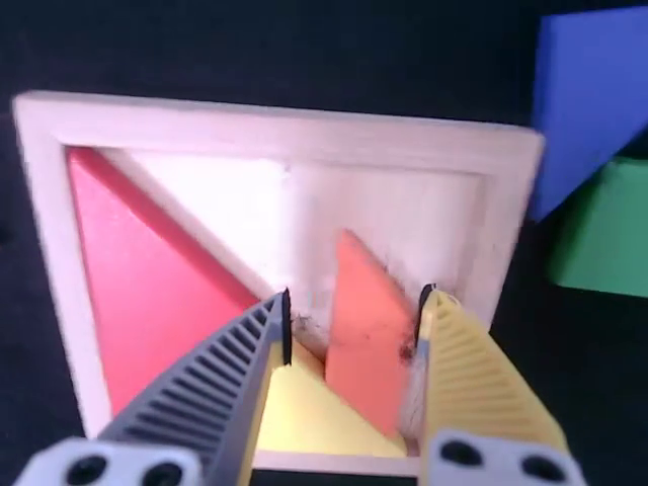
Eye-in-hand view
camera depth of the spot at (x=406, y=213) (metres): 0.120
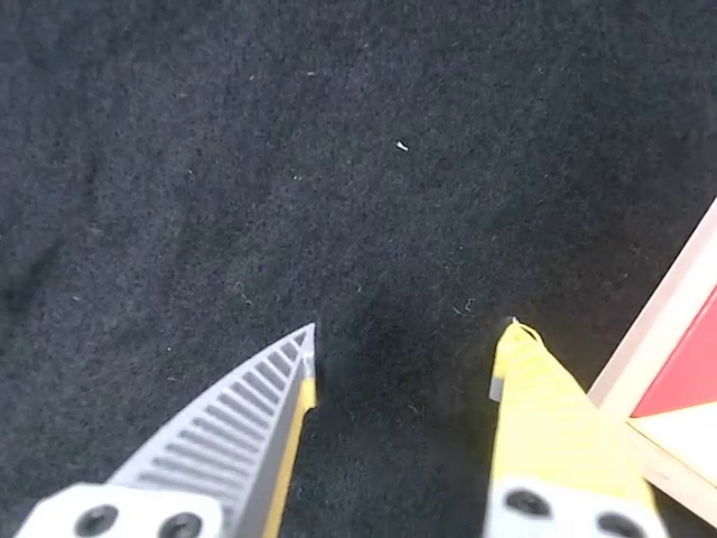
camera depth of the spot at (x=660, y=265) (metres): 0.154
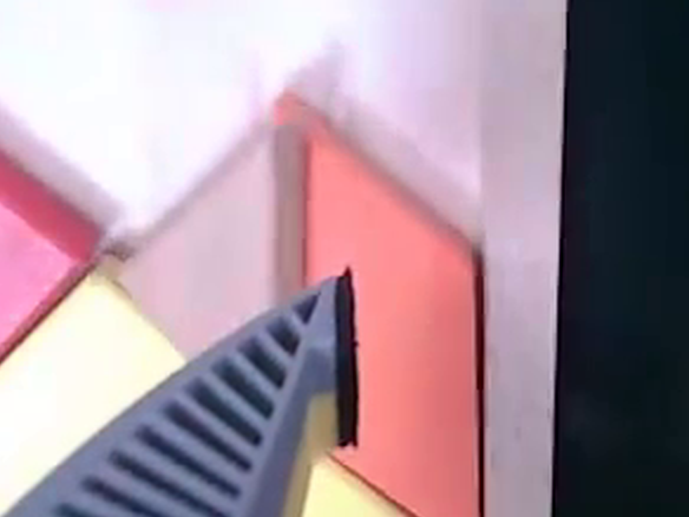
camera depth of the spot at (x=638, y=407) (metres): 0.158
